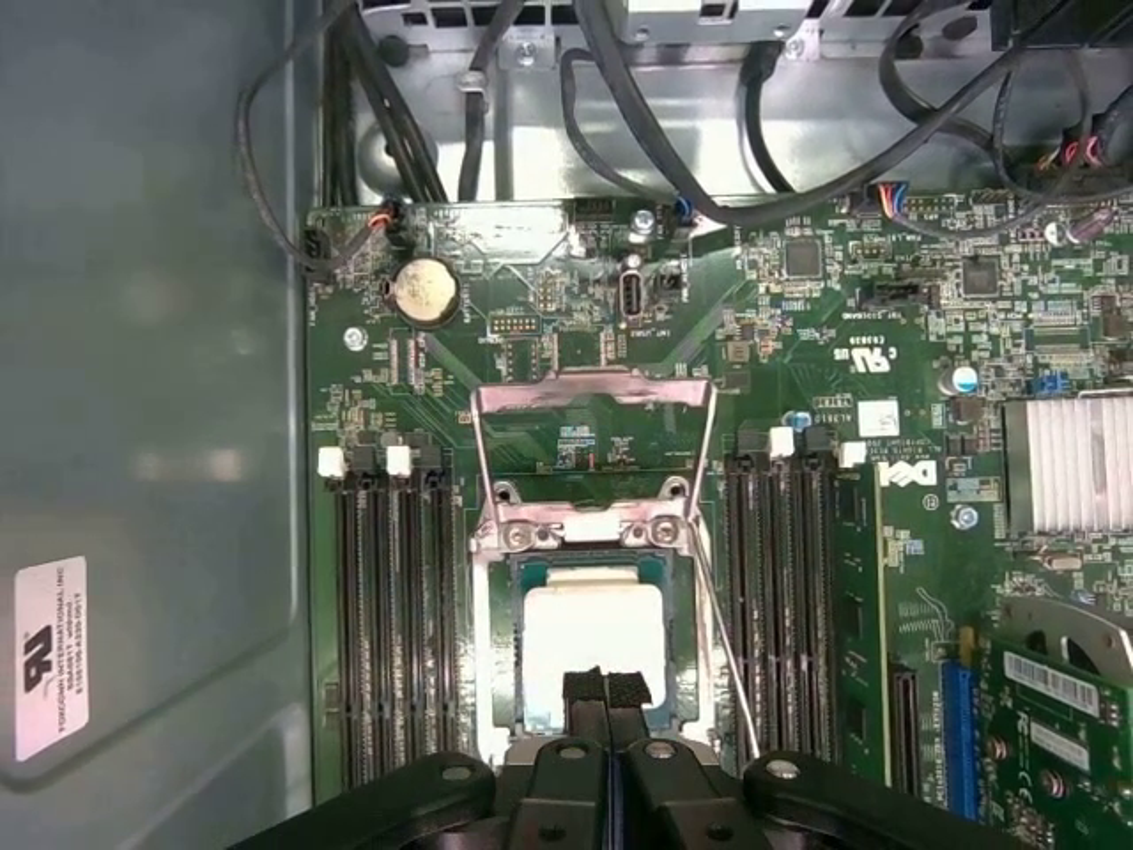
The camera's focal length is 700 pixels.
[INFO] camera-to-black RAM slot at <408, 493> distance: 22.3 cm.
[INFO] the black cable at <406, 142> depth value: 24.2 cm.
